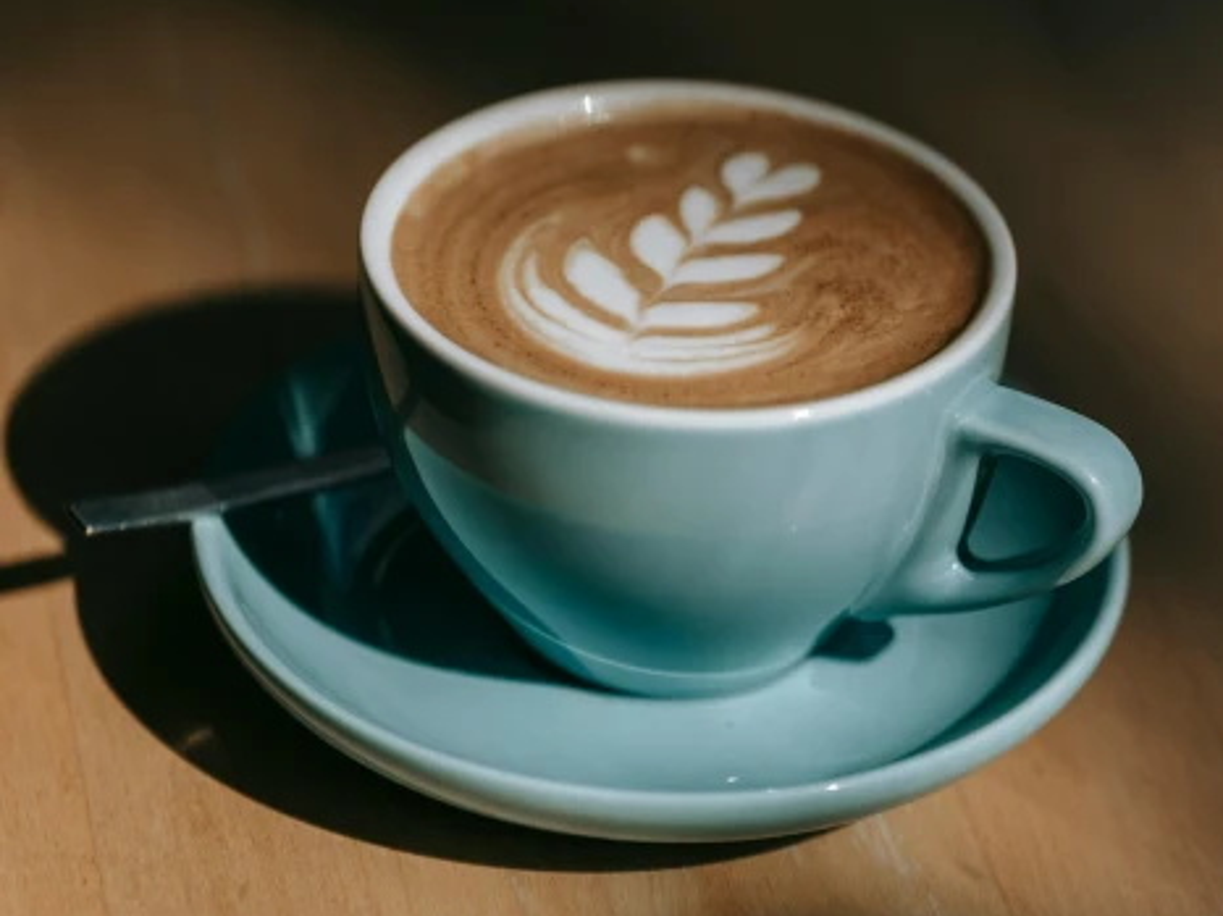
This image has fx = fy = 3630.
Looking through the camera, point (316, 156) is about 713mm away.
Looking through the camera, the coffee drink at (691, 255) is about 570mm away.
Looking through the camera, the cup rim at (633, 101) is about 604mm away.
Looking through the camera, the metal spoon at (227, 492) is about 566mm away.
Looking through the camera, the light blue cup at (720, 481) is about 520mm away.
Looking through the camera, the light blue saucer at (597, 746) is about 547mm away.
